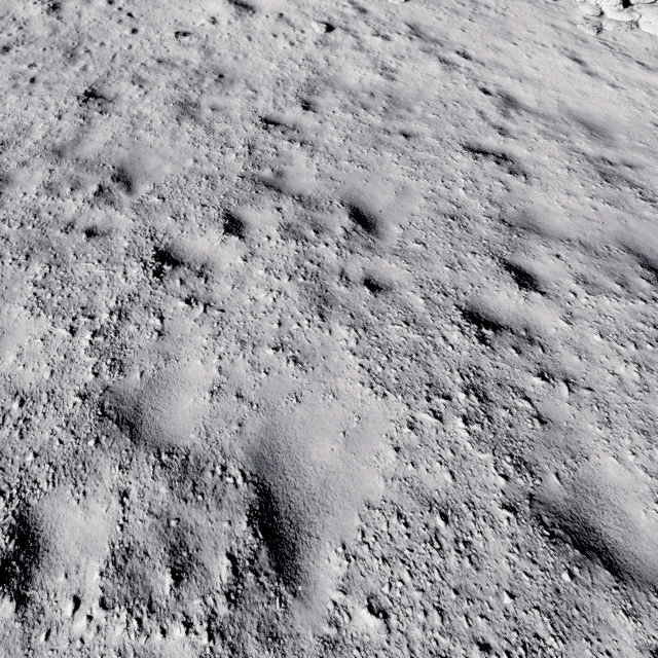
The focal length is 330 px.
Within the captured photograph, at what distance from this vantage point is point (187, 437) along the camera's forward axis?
3084 mm

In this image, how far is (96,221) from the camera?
4.92 meters

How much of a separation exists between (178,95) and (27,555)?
856 cm

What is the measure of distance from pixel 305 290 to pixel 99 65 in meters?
8.94

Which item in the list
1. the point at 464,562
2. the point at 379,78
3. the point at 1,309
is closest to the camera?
the point at 464,562

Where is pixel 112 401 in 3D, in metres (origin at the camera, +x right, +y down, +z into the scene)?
(-2.16, 0.72, 3.29)

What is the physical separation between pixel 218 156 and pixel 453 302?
4.98 m

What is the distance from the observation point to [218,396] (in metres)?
3.32

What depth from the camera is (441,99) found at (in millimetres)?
7473

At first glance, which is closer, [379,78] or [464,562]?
[464,562]

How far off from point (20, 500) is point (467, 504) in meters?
3.77

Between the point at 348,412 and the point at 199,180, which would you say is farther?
the point at 199,180

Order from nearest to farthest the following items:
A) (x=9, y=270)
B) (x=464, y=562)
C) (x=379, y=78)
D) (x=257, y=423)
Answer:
(x=464, y=562) < (x=257, y=423) < (x=9, y=270) < (x=379, y=78)

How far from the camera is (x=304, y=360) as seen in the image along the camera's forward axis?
11.7 feet

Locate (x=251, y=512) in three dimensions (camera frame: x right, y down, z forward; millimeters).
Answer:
(-644, 1523, 2730)

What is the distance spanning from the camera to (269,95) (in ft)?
24.5

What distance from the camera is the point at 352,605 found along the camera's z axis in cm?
239

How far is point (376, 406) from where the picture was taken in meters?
3.28

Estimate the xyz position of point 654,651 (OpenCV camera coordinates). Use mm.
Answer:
(2243, 2222, 2268)

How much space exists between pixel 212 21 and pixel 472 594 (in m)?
13.8

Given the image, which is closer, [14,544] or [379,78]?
[14,544]

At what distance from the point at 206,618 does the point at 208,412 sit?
61.1 inches

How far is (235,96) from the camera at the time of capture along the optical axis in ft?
24.4
